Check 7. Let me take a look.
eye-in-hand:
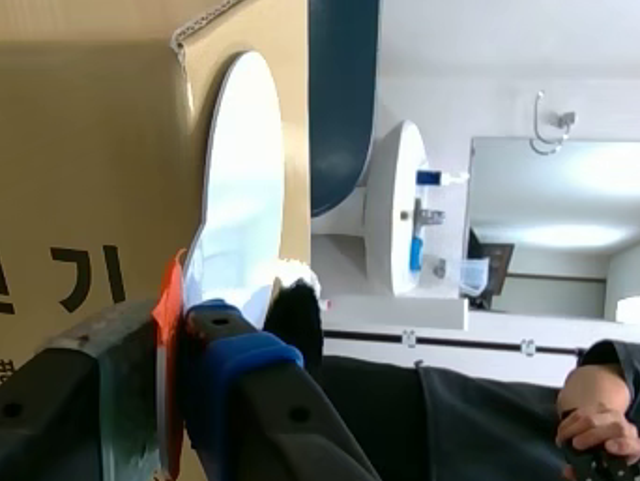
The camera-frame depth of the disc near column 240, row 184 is 15.5 centimetres.
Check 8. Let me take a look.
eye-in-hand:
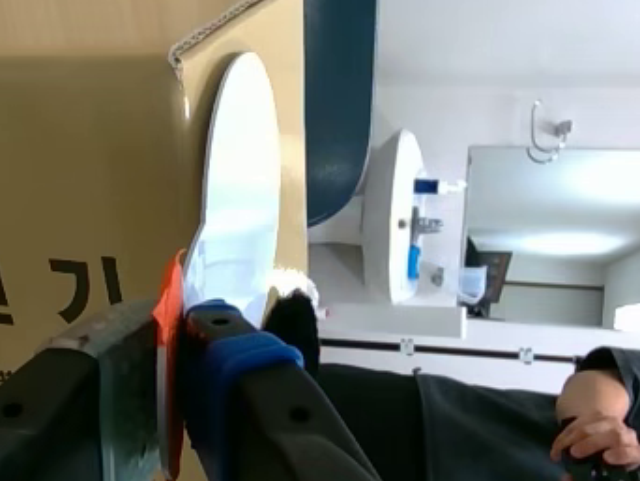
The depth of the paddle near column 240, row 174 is 15.6 centimetres.
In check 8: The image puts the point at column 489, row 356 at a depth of 203.0 centimetres.
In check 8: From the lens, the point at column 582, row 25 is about 226.6 centimetres away.
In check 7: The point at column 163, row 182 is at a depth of 13.3 centimetres.
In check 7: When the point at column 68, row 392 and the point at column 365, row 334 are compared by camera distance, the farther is the point at column 365, row 334.
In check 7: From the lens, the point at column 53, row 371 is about 8.3 centimetres away.
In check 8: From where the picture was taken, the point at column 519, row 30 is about 233.3 centimetres away.
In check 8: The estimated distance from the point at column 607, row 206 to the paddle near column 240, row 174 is 291.1 centimetres.
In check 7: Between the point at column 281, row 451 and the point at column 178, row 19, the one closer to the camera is the point at column 281, row 451.
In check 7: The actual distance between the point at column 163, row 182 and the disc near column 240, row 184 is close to 2.5 centimetres.
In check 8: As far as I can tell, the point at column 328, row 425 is 8.0 centimetres from the camera.
